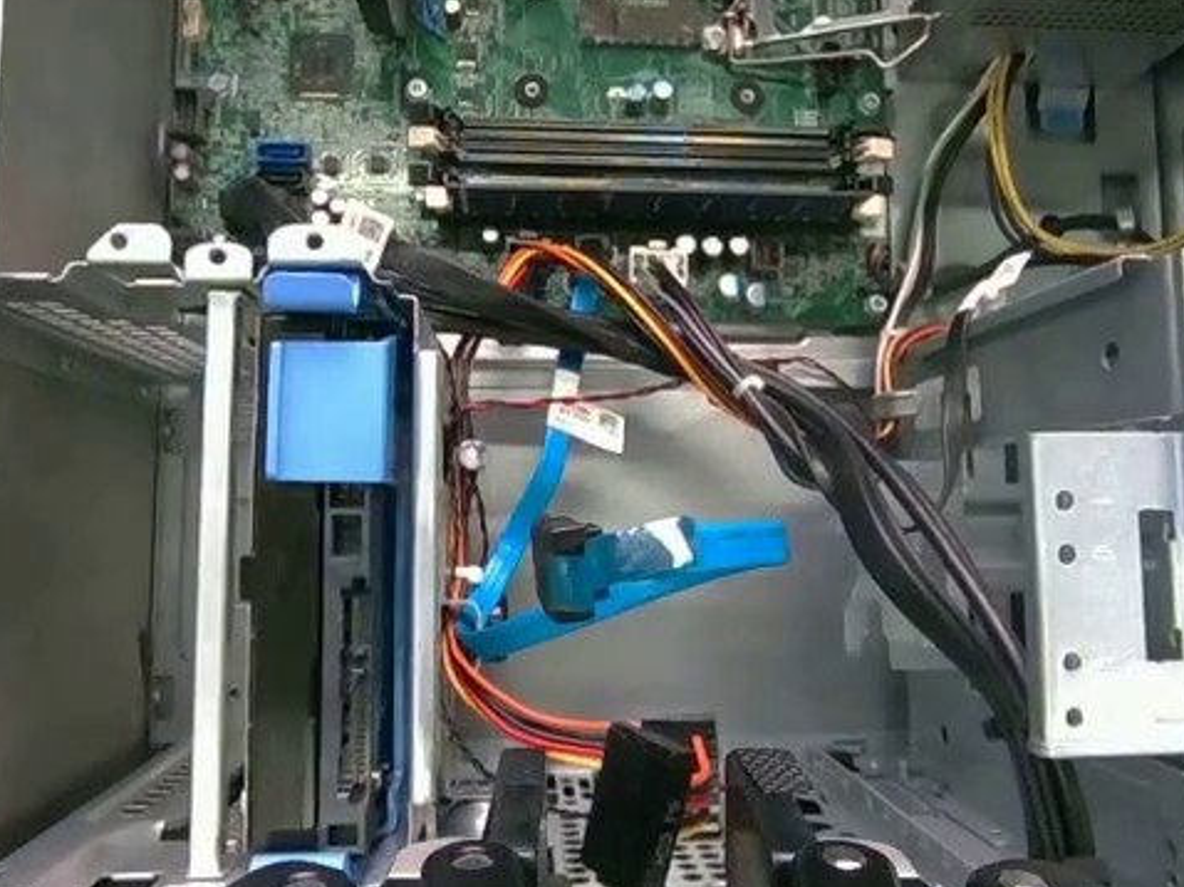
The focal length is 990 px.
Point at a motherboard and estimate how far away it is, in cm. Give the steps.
Position in the image: (635, 33)
Endpoints: (182, 27), (884, 72)
Apparent size = sqrt((884 - 182)**2 + (72 - 27)**2) = 703 px
Actual size ~ 24.1 cm
Depth = focal length * actual size / apparent size = 990 * 24.1 / 703 = 33.9 cm
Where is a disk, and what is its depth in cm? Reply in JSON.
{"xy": [330, 665], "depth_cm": 18.3}
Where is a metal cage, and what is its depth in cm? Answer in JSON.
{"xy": [209, 556], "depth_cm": 18.1}
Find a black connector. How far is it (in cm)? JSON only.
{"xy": [640, 808], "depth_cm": 15.7}
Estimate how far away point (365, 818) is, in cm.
18.0
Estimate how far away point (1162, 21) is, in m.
0.314
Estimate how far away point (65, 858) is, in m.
0.189
